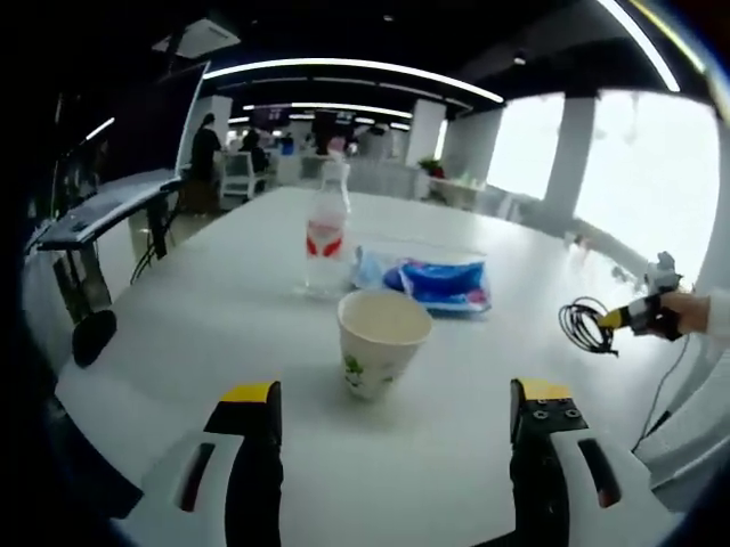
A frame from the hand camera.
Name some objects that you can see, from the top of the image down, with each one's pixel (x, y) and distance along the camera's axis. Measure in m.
1. black computer monitor: [267, 119]; 2.558 m
2. green potted plant: [432, 166]; 3.384 m
3. white chair: [238, 180]; 2.198 m
4. clear plastic bottle: [326, 263]; 0.296 m
5. blue wipes package: [457, 288]; 0.352 m
6. white paper cup: [381, 331]; 0.222 m

